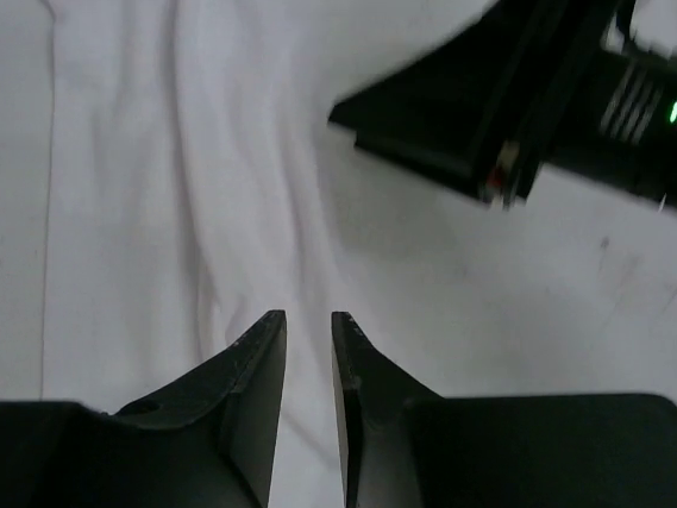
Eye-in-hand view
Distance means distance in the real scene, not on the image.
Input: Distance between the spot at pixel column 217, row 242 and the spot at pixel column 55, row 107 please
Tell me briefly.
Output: approx 0.101 metres
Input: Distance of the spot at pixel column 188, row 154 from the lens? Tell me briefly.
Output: Roughly 0.243 metres from the viewpoint.
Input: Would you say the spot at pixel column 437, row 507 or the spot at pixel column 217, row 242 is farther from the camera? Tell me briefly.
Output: Probably the spot at pixel column 217, row 242.
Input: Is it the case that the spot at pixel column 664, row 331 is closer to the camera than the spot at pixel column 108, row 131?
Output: nope
